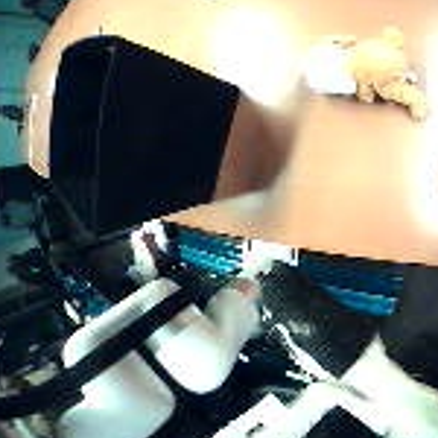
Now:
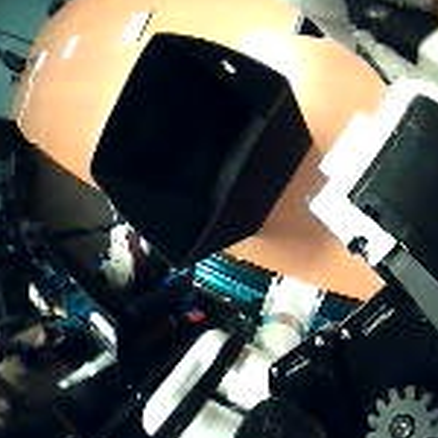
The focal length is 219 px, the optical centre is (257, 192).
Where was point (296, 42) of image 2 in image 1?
[210, 4]
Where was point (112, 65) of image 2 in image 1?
hidden
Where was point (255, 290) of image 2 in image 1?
[234, 260]
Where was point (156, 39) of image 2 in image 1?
[67, 54]
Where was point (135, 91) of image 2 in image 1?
[65, 101]
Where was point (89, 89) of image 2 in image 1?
hidden
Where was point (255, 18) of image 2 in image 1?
out of view
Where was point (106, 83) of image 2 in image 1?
hidden
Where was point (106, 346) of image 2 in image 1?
hidden
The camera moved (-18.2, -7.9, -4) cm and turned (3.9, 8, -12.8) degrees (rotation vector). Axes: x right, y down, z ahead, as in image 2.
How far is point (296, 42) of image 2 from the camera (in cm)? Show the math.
Match in image 1: (210, 4)
Lens distortion: too large to triangulate
Depth ≈ 51.4 cm
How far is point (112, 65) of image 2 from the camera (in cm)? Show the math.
Match in image 1: hidden, so can't triangulate
Depth ≈ 78.7 cm
